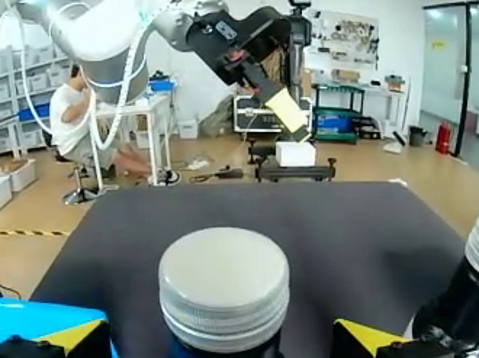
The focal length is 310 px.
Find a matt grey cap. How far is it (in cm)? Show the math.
Location: (224, 277)
Endpoints: (160, 290), (288, 290)
Span in pixels = 288 - 160 = 128 px
Physical span ≈ 3.6 cm
Depth = focal length * physical span / span in pixels = 310 * 3.6 / 128 = 8.7 cm
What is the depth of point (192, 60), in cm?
363.1
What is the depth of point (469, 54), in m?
2.673
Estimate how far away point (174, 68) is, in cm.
367.5
